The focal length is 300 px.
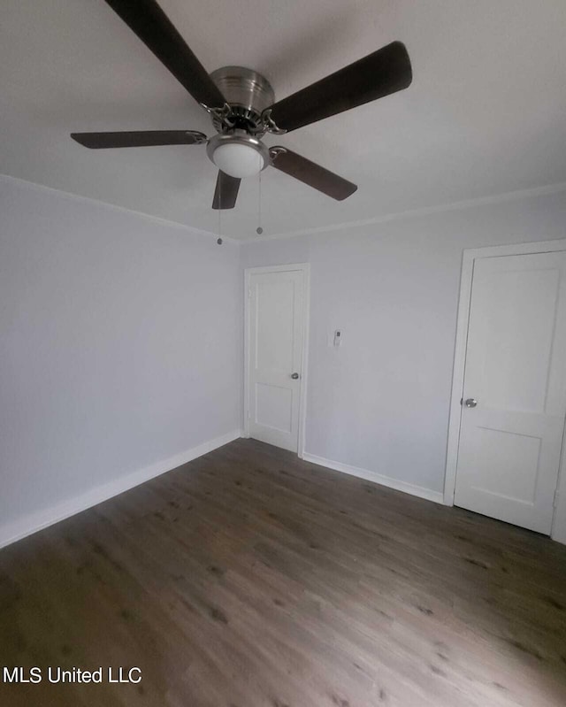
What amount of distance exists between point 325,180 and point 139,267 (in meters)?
1.85

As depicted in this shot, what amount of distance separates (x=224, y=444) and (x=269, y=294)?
1.87 metres

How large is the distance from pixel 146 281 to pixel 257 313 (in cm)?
128

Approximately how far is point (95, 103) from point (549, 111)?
1.93 m

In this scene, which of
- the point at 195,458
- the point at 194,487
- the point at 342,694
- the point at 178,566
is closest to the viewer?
the point at 342,694

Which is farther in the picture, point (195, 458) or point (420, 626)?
point (195, 458)

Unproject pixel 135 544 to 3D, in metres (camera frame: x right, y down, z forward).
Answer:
(-1.00, 1.30, 2.02)

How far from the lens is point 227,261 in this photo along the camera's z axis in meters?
3.41

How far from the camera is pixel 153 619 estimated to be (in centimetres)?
152

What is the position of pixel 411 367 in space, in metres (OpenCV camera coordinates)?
(1.11, 0.12, 2.57)

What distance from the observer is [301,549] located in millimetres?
2016

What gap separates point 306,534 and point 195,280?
2510 mm

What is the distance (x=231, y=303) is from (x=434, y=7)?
113 inches

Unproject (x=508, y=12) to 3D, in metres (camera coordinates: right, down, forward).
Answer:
(0.67, -1.00, 0.87)

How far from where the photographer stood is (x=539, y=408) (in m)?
2.11

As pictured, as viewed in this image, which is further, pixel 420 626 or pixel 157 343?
pixel 157 343

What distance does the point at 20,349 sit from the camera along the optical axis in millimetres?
2014

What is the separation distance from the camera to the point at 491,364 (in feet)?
7.38

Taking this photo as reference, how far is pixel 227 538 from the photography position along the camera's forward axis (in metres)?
2.10

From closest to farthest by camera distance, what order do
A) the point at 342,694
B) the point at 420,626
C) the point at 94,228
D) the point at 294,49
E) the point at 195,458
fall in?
the point at 294,49, the point at 342,694, the point at 420,626, the point at 94,228, the point at 195,458

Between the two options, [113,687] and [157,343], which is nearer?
[113,687]

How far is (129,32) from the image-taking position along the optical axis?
944mm

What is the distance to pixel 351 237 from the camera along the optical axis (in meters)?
2.78
